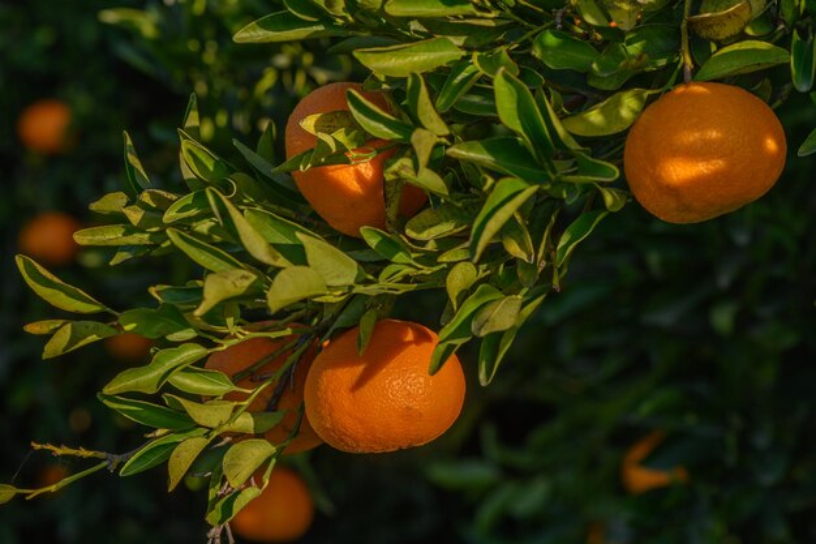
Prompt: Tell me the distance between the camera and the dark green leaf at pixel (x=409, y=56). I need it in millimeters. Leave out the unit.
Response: 725

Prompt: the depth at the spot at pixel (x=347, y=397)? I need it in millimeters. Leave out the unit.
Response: 763

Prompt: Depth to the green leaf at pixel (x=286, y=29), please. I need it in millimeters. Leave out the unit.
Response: 792

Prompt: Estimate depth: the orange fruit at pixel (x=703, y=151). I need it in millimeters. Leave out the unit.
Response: 731

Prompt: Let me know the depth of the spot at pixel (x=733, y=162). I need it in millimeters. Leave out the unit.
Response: 733

